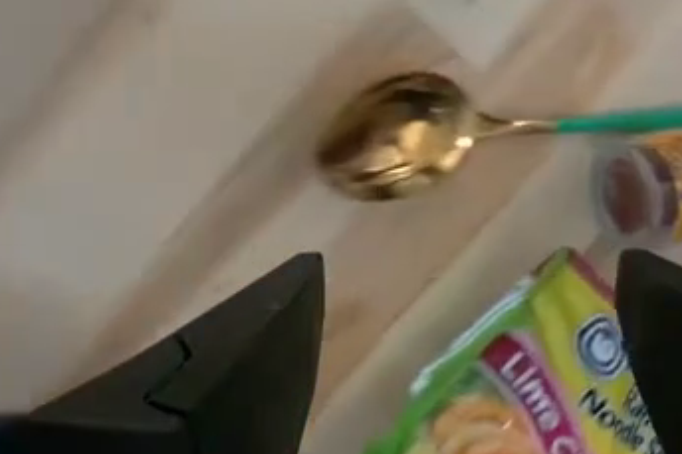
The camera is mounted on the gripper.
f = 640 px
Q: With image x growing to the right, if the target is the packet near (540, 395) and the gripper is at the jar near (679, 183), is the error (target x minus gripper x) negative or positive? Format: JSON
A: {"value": "negative"}
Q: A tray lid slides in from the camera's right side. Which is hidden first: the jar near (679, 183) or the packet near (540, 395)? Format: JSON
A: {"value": "the jar"}
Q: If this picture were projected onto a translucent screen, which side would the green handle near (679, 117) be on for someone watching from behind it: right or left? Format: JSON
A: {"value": "left"}
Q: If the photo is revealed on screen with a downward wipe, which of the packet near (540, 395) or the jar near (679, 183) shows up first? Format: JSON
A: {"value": "the jar"}
